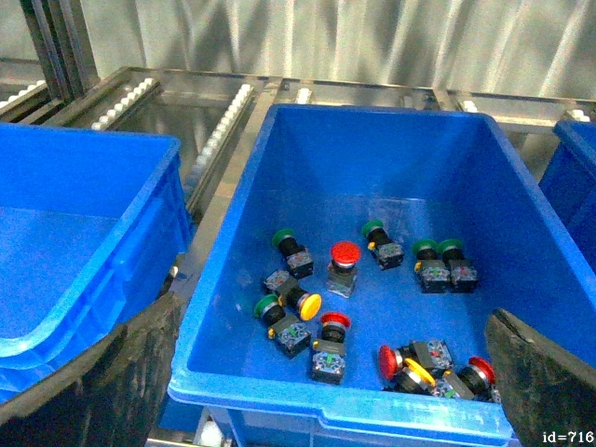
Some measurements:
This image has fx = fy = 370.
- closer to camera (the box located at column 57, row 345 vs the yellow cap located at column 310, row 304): box
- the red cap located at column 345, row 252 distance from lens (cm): 52.0
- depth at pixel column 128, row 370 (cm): 7.3
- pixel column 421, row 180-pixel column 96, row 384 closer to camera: pixel column 96, row 384
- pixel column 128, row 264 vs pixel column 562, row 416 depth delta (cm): 31.3
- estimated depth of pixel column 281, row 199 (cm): 67.3
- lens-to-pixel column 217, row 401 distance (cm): 25.5
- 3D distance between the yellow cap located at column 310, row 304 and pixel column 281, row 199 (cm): 25.5
